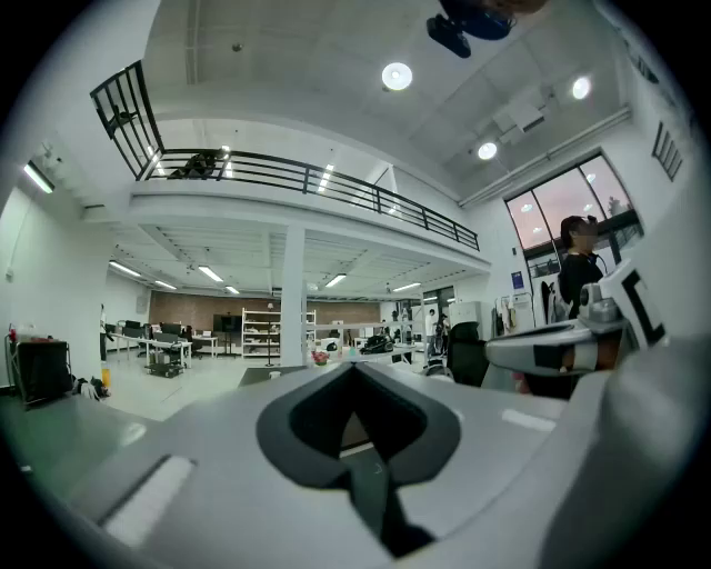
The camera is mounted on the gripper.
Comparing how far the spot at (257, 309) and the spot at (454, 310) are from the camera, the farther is the spot at (257, 309).
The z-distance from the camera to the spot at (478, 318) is 4.17 metres.
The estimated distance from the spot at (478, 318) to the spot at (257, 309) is 7.40 metres.
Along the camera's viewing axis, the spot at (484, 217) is 4.39 metres out.
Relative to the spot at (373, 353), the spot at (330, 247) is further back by 0.88 metres.
